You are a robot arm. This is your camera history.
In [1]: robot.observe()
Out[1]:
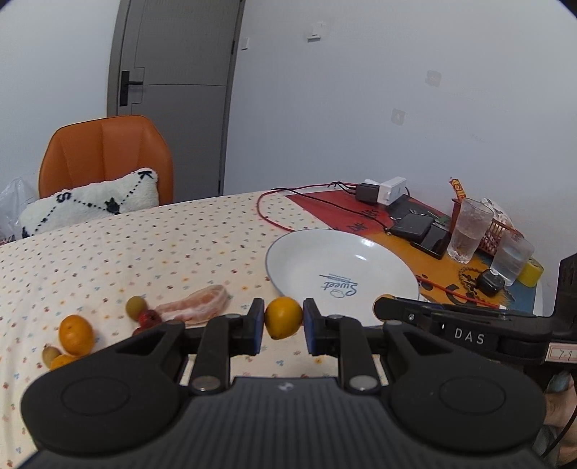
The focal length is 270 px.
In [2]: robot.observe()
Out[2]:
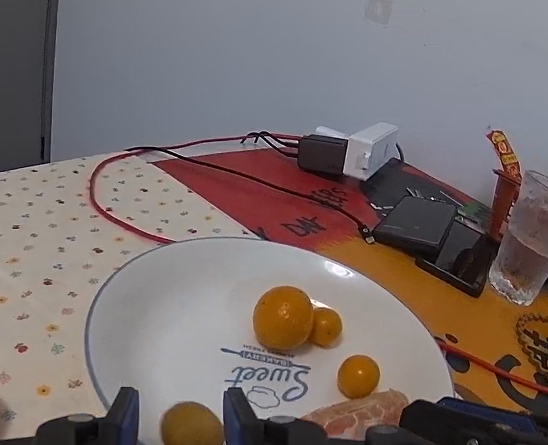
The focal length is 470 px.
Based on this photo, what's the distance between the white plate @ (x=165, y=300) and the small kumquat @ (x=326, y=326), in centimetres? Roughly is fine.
10
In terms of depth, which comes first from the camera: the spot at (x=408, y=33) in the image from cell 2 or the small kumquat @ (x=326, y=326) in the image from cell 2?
small kumquat @ (x=326, y=326) in the image from cell 2
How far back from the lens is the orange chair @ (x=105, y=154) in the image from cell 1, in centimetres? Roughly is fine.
72
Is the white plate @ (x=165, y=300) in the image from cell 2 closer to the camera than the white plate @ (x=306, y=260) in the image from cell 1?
Yes
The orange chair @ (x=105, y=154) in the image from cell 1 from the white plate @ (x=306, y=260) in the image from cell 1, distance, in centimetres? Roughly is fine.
79
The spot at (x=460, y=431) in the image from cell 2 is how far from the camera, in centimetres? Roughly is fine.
16
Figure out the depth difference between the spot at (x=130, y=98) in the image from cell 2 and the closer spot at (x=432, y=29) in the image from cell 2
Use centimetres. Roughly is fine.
62
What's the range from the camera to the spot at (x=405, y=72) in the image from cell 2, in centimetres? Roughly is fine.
80
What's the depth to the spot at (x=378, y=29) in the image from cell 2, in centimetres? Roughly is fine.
81
